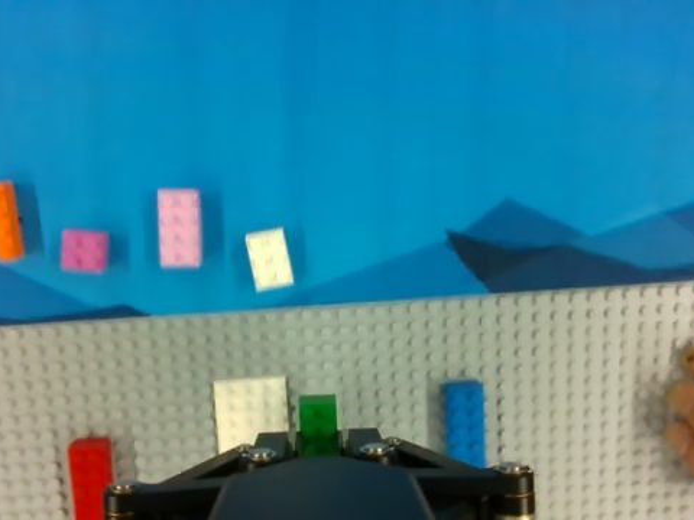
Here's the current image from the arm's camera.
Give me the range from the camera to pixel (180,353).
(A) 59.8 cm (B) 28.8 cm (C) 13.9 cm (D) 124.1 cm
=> (B)
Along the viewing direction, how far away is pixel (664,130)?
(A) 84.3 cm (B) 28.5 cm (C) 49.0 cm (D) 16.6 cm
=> (B)
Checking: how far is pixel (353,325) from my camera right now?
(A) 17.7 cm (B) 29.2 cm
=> (B)
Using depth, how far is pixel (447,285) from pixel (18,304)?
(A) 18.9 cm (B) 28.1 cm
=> (A)
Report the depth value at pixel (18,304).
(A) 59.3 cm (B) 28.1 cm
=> (B)
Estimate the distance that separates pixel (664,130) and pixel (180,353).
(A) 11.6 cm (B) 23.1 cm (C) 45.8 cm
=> (B)
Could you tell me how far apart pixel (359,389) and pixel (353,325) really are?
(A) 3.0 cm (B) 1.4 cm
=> (A)
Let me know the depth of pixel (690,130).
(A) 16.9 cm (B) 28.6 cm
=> (B)
